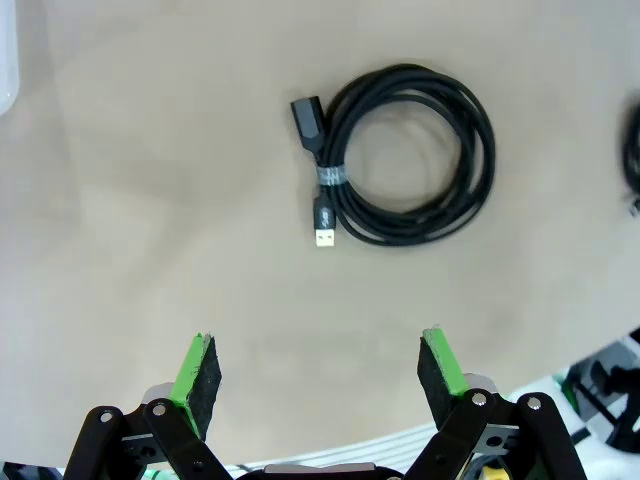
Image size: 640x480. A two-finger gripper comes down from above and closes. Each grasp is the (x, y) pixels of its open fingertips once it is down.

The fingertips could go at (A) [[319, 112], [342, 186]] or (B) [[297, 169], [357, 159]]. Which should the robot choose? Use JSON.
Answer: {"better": "B", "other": "too_narrow"}

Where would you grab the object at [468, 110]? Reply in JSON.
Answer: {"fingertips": [[298, 178], [361, 165]]}

